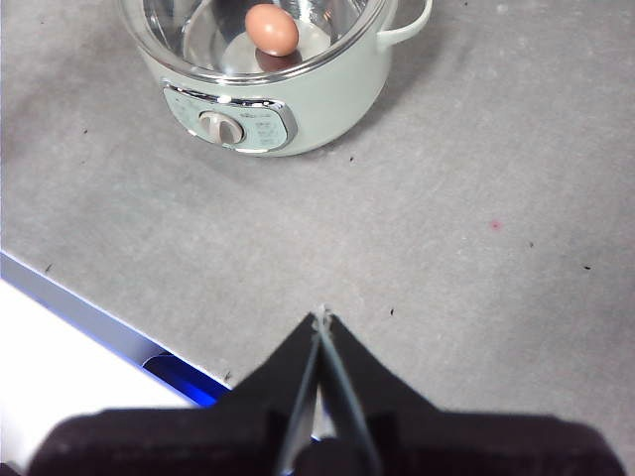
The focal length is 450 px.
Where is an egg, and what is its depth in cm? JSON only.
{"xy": [272, 30], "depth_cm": 42.1}
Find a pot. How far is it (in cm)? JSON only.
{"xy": [250, 101], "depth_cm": 36.6}
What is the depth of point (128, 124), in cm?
50.0
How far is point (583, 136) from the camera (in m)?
0.458
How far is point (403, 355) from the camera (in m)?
0.405
